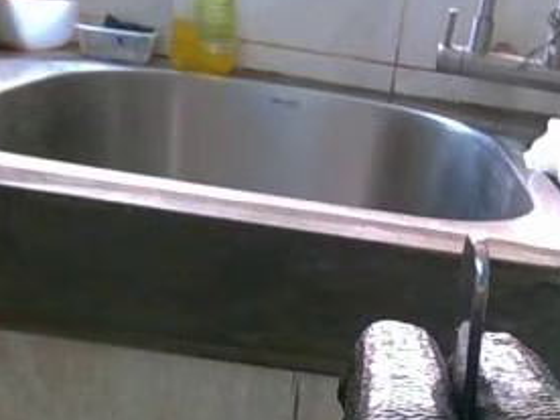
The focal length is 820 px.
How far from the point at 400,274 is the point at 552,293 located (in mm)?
83

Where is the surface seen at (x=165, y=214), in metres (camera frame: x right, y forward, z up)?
(-0.059, 0.442, -0.003)

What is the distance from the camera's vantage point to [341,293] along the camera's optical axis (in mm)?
442

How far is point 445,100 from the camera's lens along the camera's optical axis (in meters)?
0.962

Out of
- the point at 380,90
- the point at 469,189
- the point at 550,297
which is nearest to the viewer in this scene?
the point at 550,297

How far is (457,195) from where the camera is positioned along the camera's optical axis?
0.822 metres

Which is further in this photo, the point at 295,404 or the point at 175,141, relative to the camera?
the point at 175,141

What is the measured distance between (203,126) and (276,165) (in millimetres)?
90

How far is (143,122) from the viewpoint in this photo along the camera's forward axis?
905mm

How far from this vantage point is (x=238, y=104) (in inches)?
36.61

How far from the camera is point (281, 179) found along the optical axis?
3.104 ft

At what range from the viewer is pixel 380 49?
0.957m

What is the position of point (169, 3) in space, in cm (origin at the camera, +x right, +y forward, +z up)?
(-12.1, 96.8, 22.9)

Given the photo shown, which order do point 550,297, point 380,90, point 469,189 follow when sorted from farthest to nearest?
point 380,90, point 469,189, point 550,297

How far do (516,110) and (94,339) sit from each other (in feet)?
2.070

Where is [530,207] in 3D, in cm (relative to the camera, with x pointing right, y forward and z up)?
(18.6, 60.1, 0.2)

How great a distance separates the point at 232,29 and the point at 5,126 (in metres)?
0.304

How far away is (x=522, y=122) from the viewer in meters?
0.891

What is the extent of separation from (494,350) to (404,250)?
353 mm

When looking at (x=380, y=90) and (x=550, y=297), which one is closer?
(x=550, y=297)

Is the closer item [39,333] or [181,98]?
[39,333]

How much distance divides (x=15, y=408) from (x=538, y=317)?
31.7 cm

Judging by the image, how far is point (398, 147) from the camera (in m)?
0.892
